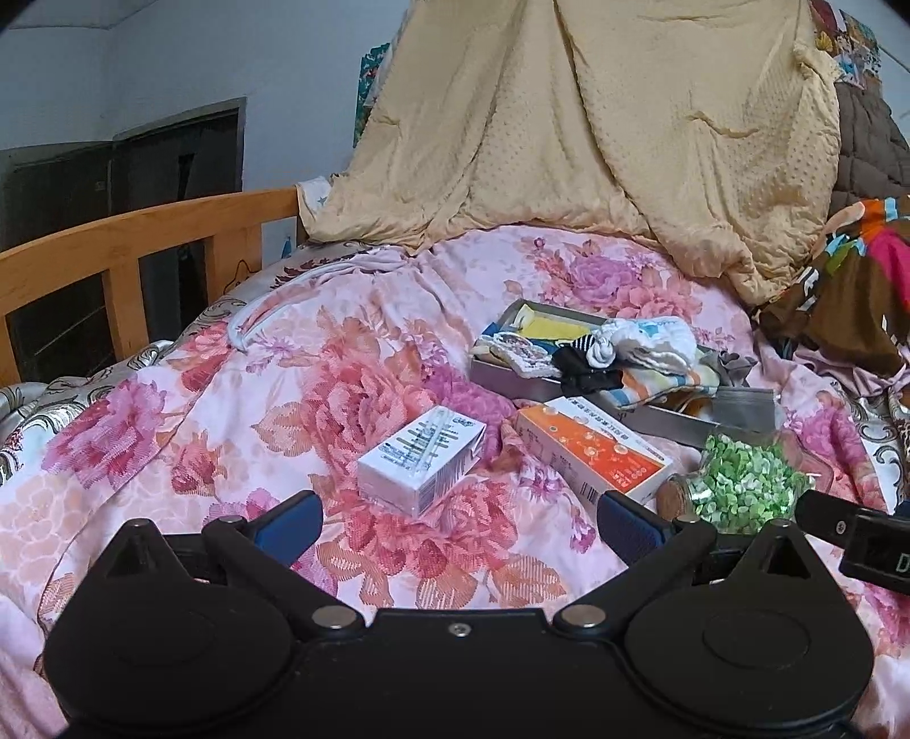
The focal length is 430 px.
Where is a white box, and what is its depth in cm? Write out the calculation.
Pixel: (424, 458)
Opposite edges: (399, 430), (449, 489)
Size in pixels = √((449 - 399)² + (489 - 430)²) = 77 px
Physical size ≈ 6.1 cm
Depth = focal length · physical size / size in pixels = 430 · 6.1 / 77 = 34.1 cm
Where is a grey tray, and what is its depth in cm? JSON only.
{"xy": [734, 422], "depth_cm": 38.6}
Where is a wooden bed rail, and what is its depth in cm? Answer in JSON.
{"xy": [131, 245], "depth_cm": 35.2}
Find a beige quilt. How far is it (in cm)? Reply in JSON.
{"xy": [598, 131], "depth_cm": 80.8}
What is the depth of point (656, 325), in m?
0.45
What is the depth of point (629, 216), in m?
0.73
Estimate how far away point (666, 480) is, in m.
0.32
